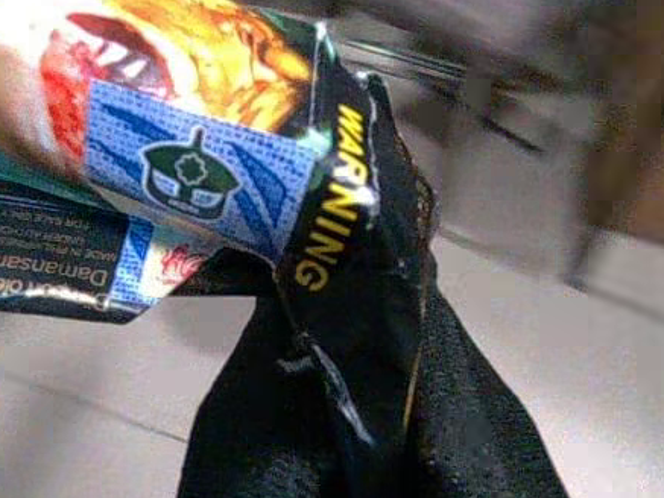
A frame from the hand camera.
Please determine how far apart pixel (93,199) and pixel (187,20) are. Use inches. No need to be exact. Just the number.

1

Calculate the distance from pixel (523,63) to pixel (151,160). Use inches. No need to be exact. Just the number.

39

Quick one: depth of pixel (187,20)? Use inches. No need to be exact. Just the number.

2

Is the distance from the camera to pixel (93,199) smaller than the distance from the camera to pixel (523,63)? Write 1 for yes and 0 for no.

1

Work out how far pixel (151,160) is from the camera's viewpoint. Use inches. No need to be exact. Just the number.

2

